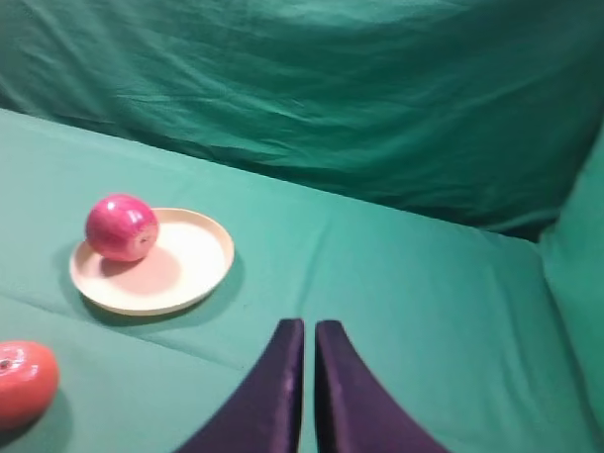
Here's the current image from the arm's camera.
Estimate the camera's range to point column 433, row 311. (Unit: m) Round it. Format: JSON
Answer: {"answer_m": 0.60}
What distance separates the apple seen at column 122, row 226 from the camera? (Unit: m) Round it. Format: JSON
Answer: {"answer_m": 0.56}
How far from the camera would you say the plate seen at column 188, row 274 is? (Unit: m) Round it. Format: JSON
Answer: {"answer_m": 0.60}
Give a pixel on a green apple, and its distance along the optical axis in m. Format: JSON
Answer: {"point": null, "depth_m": null}
